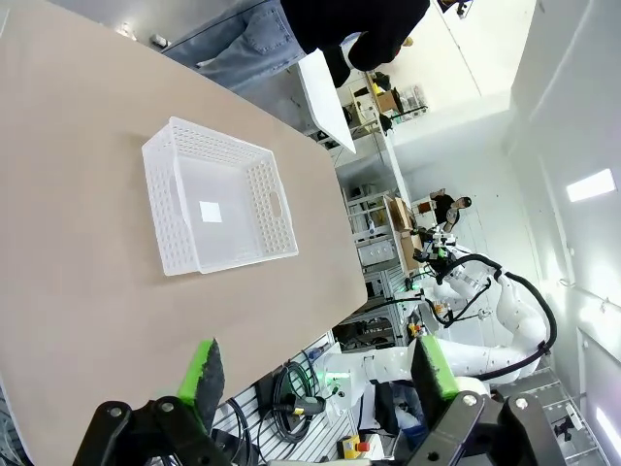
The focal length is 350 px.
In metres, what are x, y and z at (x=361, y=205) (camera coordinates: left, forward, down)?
(-0.644, 4.360, -0.409)

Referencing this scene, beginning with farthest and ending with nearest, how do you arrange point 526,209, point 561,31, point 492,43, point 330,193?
point 526,209 > point 492,43 > point 561,31 > point 330,193

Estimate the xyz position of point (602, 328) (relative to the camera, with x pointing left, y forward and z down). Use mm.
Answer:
(-2930, 2562, 908)

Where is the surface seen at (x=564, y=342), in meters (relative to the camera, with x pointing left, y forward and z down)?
(-3.524, 3.823, 1.443)

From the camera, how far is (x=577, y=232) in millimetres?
2936

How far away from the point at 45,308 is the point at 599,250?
12.216ft

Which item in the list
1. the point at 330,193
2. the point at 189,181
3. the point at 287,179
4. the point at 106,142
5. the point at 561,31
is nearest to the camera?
the point at 106,142

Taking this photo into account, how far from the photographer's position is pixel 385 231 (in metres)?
2.668

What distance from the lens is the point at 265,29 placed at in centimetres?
106.6

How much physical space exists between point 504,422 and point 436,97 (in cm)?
483.5

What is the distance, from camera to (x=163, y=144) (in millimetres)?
429

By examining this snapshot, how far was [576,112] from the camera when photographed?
7.175ft

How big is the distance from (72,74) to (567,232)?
431.1 centimetres

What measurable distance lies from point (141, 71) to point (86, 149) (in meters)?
0.194

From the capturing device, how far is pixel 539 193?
379.3 centimetres

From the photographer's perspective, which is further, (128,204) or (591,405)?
(591,405)

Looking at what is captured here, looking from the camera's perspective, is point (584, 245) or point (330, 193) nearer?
point (330, 193)

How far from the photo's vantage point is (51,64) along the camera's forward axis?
0.323 meters

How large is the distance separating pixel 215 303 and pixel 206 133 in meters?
0.259

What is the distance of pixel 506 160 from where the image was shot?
14.790ft

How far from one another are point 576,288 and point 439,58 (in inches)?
135.62

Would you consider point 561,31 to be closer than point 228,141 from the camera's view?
No

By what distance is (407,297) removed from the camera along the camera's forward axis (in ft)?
7.880
